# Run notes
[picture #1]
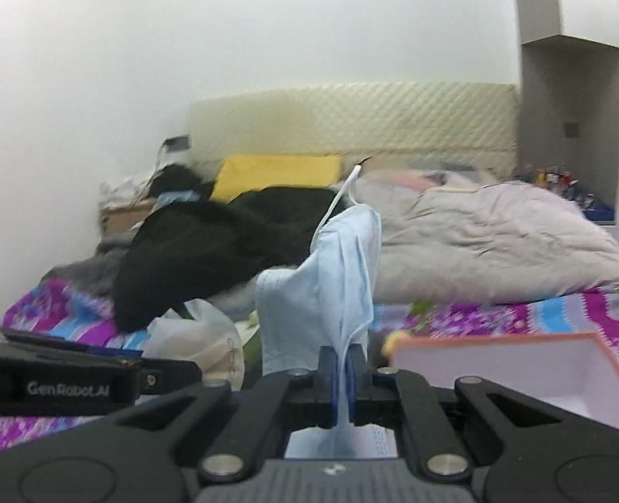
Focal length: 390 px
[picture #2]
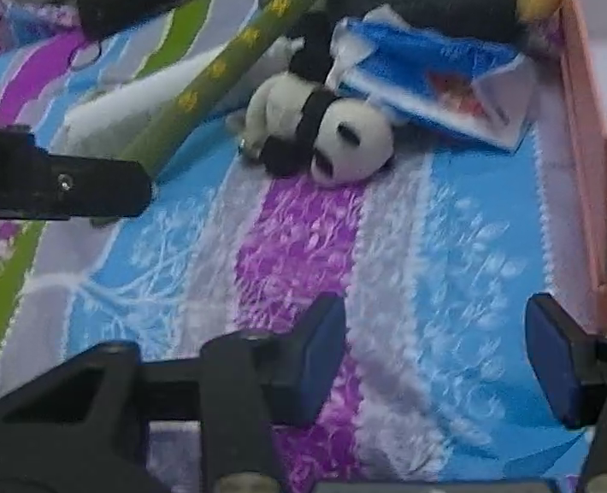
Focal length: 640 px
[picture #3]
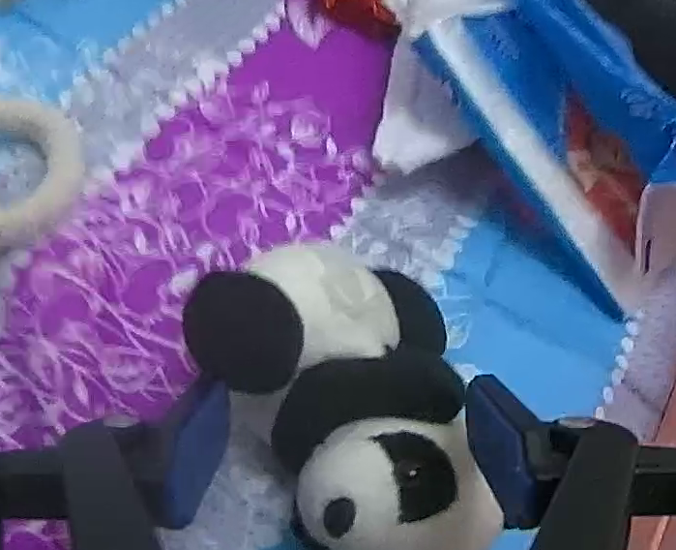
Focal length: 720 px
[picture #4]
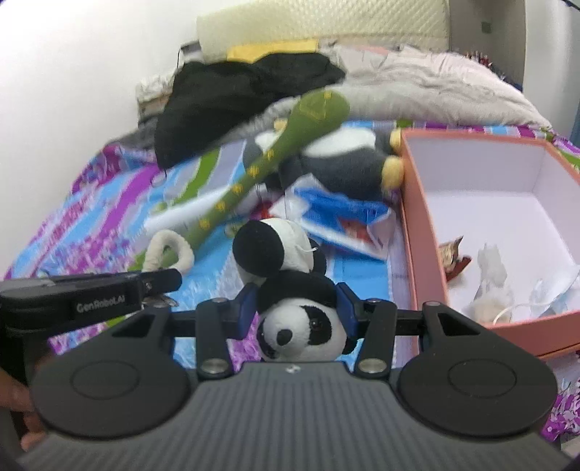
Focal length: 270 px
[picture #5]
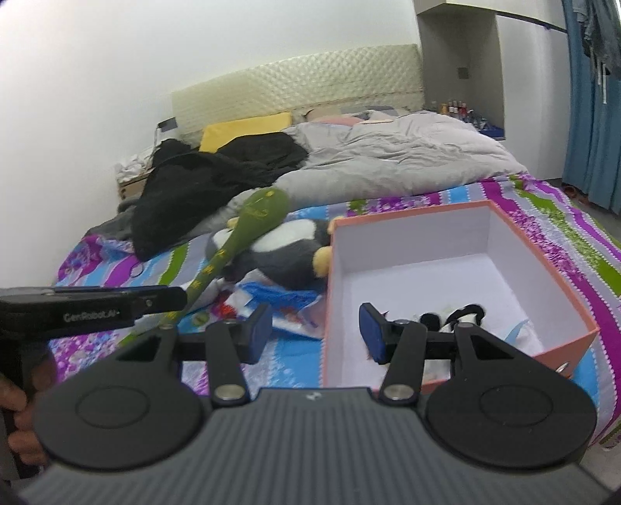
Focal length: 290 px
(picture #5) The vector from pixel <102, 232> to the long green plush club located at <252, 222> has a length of 0.8 m.
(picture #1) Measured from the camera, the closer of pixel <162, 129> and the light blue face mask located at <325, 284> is the light blue face mask located at <325, 284>.
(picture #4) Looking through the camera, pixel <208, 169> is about 0.6 m away.
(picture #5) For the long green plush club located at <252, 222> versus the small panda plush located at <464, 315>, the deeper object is the long green plush club.
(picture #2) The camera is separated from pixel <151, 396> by 0.1 m.
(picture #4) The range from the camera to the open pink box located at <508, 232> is 0.3 m.
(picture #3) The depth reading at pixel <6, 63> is 0.3 m.
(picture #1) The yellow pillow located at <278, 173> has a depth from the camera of 1.9 m.
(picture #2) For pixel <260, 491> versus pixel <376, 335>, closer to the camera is pixel <260, 491>.
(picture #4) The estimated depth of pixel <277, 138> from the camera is 0.4 m.
